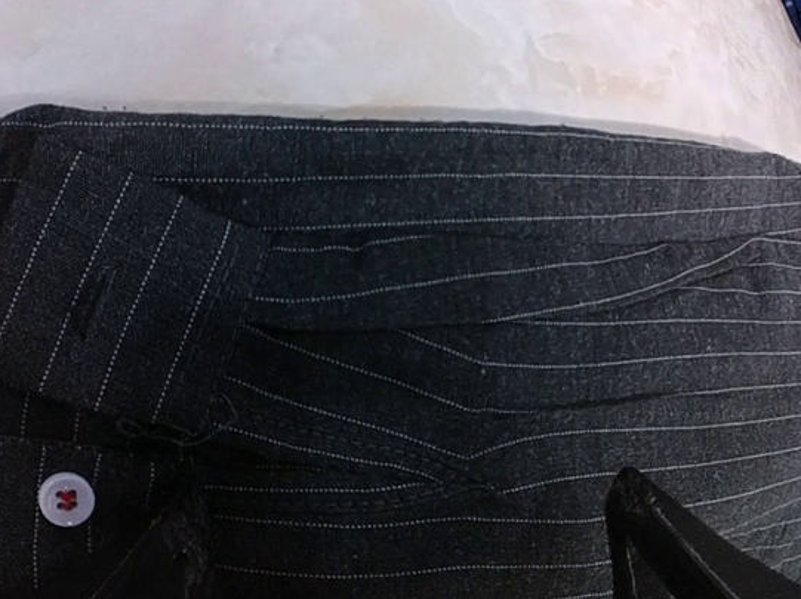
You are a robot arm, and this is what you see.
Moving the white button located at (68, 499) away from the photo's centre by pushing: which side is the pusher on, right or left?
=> right
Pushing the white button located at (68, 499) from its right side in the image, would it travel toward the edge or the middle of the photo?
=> the edge
